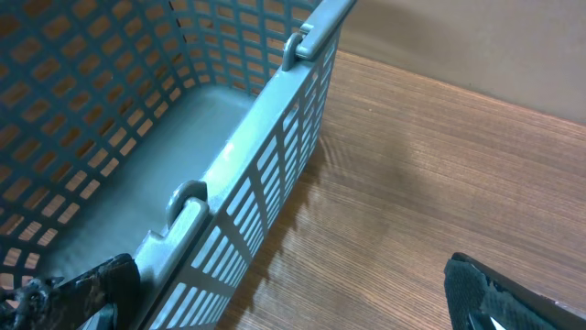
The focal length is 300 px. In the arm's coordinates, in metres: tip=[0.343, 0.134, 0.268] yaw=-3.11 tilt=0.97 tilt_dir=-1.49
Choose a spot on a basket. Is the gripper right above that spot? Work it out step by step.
Basket: pixel (161, 118)
Where the gripper would land: (308, 314)
Error right in the picture ≈ -0.223 m
Error up in the picture ≈ 0.269 m
Picture right, in the arm's axes = (cos(yaw), sin(yaw)) = (cos(-3.11), sin(-3.11)) = (-1.000, -0.032)
Picture up, in the arm's axes = (-sin(yaw), cos(yaw)) = (0.032, -1.000)
Move = error right × picture right + error up × picture up = -0.223 × (-1.000, -0.032) + 0.269 × (0.032, -1.000) = (0.232, -0.262) m
New position = tip + move = (0.343, 0.134) + (0.232, -0.262) = (0.575, -0.128) m
Distance to move = √(0.232² + (-0.262)²) = 0.350 m
Lined up (within 0.02 m)? 0.350 ≥ 0.02, so no
